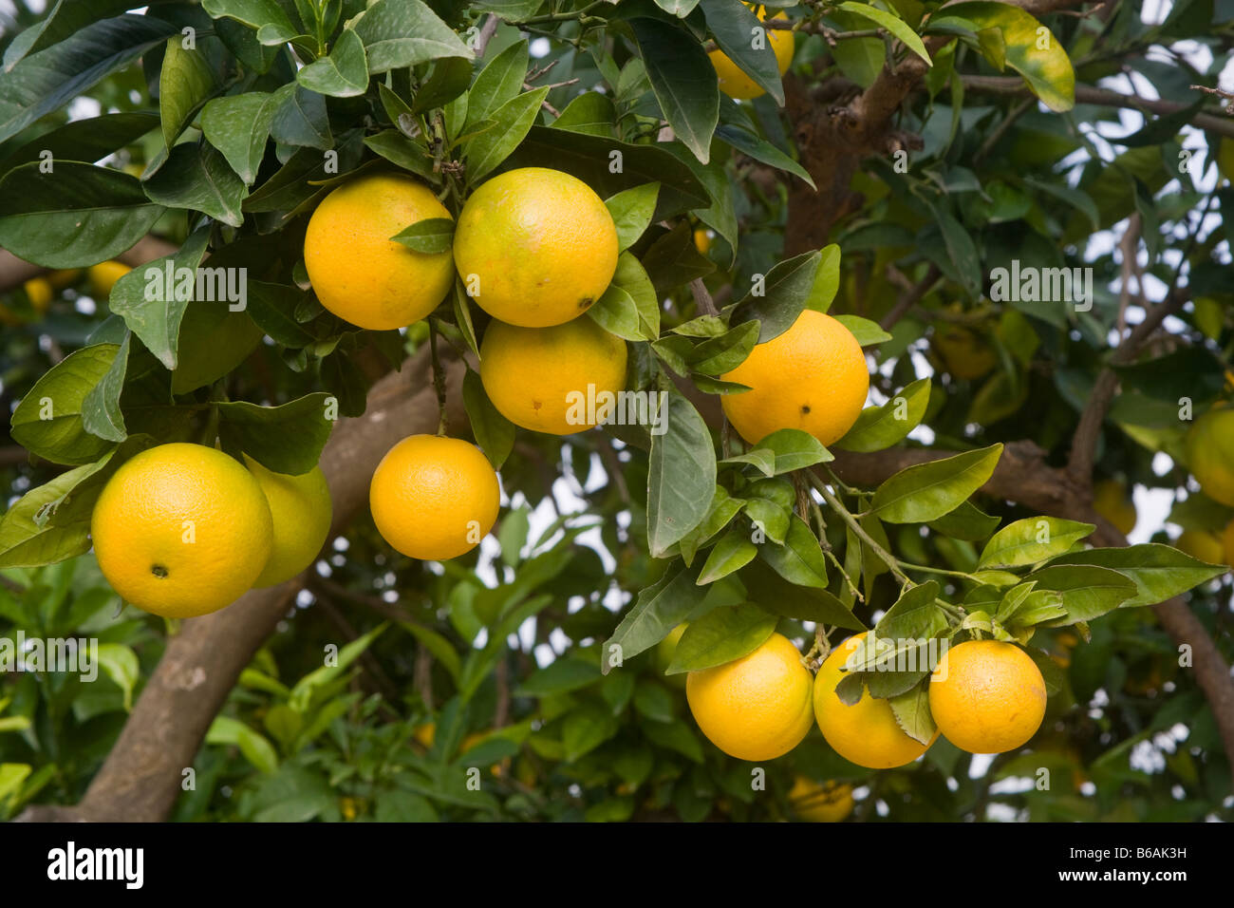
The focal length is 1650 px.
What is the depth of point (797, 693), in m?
0.812
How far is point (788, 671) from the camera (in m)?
0.812
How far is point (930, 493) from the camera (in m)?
0.837
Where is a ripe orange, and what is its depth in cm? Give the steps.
Pixel: (181, 530)
Endpoints: (94, 538), (271, 522)
Size in pixels = sqrt((271 - 94)^2 + (538 - 522)^2) = 178 px
Physical size ≈ 8.1 cm
Depth = focal length * physical size / size in pixels = 1650 * 8.1 / 178 = 75.1 cm
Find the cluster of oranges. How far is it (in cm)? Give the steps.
Pixel: (869, 726)
Endpoints: (691, 706), (1044, 701)
Size in pixels = sqrt((1044 - 691)^2 + (706 - 701)^2) = 353 px
Physical size ≈ 17.0 cm
Depth = focal length * physical size / size in pixels = 1650 * 17.0 / 353 = 79.5 cm
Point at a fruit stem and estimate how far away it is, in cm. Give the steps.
Pixel: (437, 378)
Endpoints: (431, 319), (443, 435)
Size in pixels = sqrt((443 - 431)^2 + (435 - 319)^2) = 117 px
Physical size ≈ 5.9 cm
Depth = focal length * physical size / size in pixels = 1650 * 5.9 / 117 = 83.2 cm
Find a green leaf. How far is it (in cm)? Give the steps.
Pixel: (1148, 570)
Endpoints: (1050, 561), (1224, 572)
Size in pixels = sqrt((1224 - 1050)^2 + (572 - 561)^2) = 174 px
Physical size ≈ 8.5 cm
Depth = focal length * physical size / size in pixels = 1650 * 8.5 / 174 = 80.6 cm
